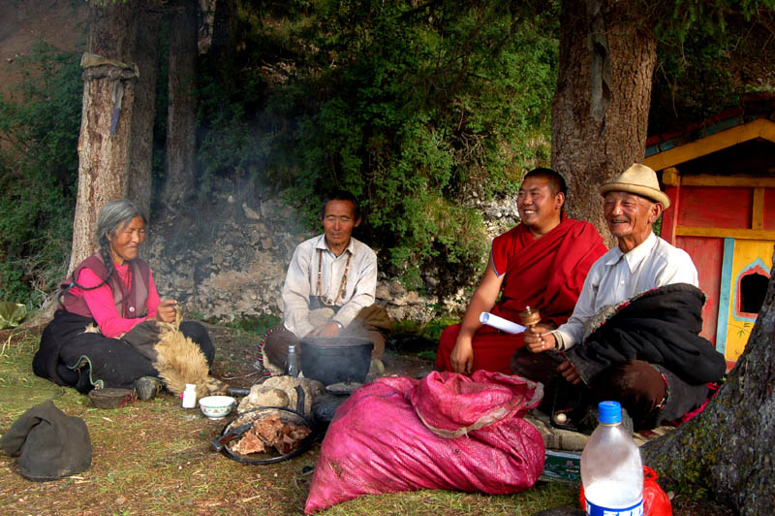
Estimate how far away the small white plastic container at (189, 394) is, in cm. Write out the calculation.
Endpoints: (190, 383), (188, 409)
Actual span ≈ 18.1 cm
Apparent span = √((190 - 188)² + (409 - 383)²) = 26 px
Focal length ≈ 570 px
Depth = focal length · actual span / apparent span = 570 · 18.1 / 26 = 396.8 cm
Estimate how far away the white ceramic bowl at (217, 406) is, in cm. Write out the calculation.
Endpoints: (198, 404), (235, 404)
Actual span ≈ 25.5 cm
Apparent span = 235 - 198 = 37 px
Depth = focal length · actual span / apparent span = 570 · 25.5 / 37 = 392.8 cm
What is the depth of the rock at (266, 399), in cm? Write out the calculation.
Endpoints: (236, 408), (289, 401)
Actual span ≈ 34.3 cm
Apparent span = √((289 - 236)² + (408 - 401)²) = 53 px
Depth = focal length · actual span / apparent span = 570 · 34.3 / 53 = 368.9 cm
